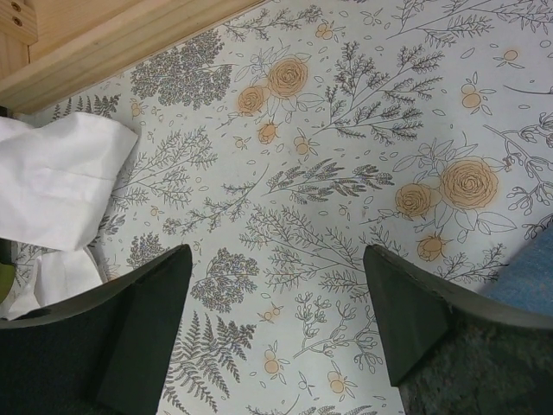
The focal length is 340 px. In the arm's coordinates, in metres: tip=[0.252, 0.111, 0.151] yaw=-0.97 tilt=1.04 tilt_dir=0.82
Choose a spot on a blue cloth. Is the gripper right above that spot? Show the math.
Blue cloth: pixel (523, 285)
Spot straight below the gripper: (341, 254)
Error right in the picture ≈ 0.123 m
Error up in the picture ≈ -0.021 m
Picture right, in the arm's axes = (cos(yaw), sin(yaw)) = (cos(-0.97), sin(-0.97)) = (0.565, -0.825)
Picture up, in the arm's axes = (-sin(yaw), cos(yaw)) = (0.825, 0.565)
Move = error right × picture right + error up × picture up = 0.123 × (0.565, -0.825) + (-0.021) × (0.825, 0.565) = (0.052, -0.113) m
New position = tip + move = (0.252, 0.111) + (0.052, -0.113) = (0.304, -0.002) m
Length of the move = √(0.052² + (-0.113)²) = 0.124 m
Lined up (within 0.02 m)? 0.124 ≥ 0.02, so no
